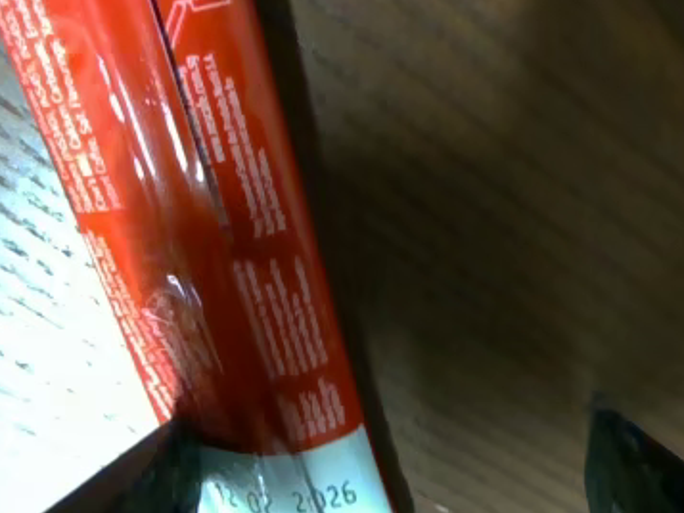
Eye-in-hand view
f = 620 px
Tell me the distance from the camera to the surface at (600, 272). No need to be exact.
Approximately 9 centimetres.

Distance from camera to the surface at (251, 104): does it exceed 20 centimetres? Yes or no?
No.

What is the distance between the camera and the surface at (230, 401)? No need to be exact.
Approximately 9 centimetres.

